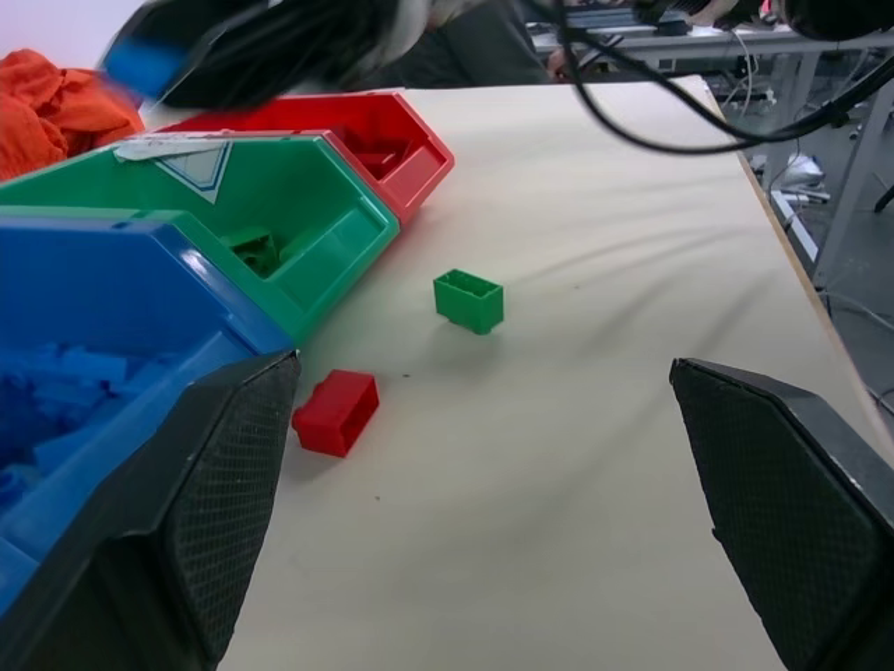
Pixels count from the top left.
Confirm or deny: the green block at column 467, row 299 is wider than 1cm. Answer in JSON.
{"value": true}
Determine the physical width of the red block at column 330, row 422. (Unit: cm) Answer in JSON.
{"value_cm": 2.4}
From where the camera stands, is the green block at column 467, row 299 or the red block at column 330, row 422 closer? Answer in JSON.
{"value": "red block"}
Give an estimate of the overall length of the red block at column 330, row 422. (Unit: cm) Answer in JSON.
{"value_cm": 3.6}
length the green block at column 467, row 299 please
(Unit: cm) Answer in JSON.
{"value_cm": 3.8}
